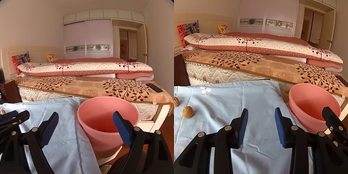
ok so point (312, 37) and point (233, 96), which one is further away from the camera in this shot Point (312, 37).
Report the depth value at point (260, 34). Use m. 1.573m.
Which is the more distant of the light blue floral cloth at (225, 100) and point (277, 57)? Point (277, 57).
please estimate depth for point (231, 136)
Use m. 0.073m.
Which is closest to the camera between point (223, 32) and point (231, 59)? Point (231, 59).
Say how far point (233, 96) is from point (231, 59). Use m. 0.386m.
